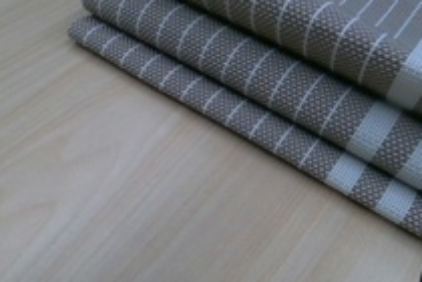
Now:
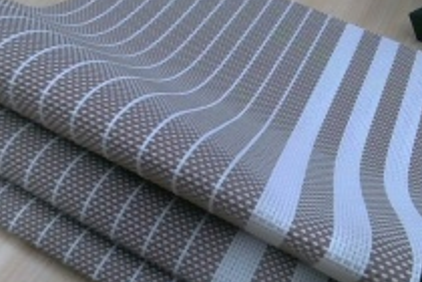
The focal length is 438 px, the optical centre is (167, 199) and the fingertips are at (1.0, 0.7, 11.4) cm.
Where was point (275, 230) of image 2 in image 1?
[421, 78]
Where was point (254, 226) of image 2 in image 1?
[403, 77]
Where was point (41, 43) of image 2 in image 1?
out of view
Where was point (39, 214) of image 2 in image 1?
[206, 87]
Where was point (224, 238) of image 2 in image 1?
[365, 104]
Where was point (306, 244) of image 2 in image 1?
out of view
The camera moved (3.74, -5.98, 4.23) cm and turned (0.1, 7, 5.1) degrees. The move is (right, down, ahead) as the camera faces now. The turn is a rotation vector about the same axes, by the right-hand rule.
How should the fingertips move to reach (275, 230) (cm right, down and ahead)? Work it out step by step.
Match in image 1: (421, 78)
Lens distortion: small
Without the rotation = (421, 78) rotated by (-0.1, -7, -5.1) degrees = (343, 67)
Parallax in y = 67 − 230 = -163 px
Pixels from centre = 67 − 199 = -132 px
Depth = (focal length × move down − pixels from centre × move ahead) ÷ parallax = (438 × (-5.98) − (-132) × 4.23) ÷ (-163) = (-2619.24 − (-558.36)) ÷ (-163) = -2060.88 ÷ (-163) = 12.6 cm
Right of the camera = (x − centre x) × depth ÷ focal length = (275 − 167) × 12.6 ÷ 438 = 3.1 cm
Down from the camera = (y − centre y) × depth ÷ focal length = (230 − 199) × 12.6 ÷ 438 = 0.9 cm
Offset = (right, down, depth) − fingertips = (3.1, 0.9, 12.6) − (1.0, 0.7, 11.4) = (2.1, 0.2, 1.2) cm
If I closed now, would that point be between the fingertips? maybe
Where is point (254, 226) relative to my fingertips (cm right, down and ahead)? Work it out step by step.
Match in image 1: (403, 77)
Lens distortion: small
Without the rotation = (403, 77) rotated by (-0.1, -7, -5.1) degrees = (327, 67)
Parallax in y = 67 − 226 = -159 px
Pixels from centre = 67 − 199 = -132 px
Depth = (focal length × move down − pixels from centre × move ahead) ÷ parallax = (438 × (-5.98) − (-132) × 4.23) ÷ (-159) = (-2619.24 − (-558.36)) ÷ (-159) = -2060.88 ÷ (-159) = 13.0 cm
Right of the camera = (x − centre x) × depth ÷ focal length = (254 − 167) × 13.0 ÷ 438 = 2.6 cm
Down from the camera = (y − centre y) × depth ÷ focal length = (226 − 199) × 13.0 ÷ 438 = 0.8 cm
Offset = (right, down, depth) − fingertips = (2.6, 0.8, 13.0) − (1.0, 0.7, 11.4) = (1.6, 0.1, 1.6) cm
If I closed now, would that point be between the fingertips? no
